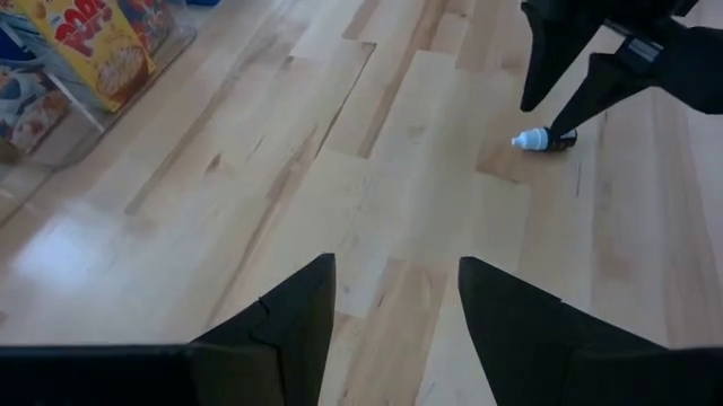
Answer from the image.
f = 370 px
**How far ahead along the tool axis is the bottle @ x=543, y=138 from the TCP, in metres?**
0.195m

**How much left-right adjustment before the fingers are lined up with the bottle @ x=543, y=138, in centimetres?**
Right: 13.1cm

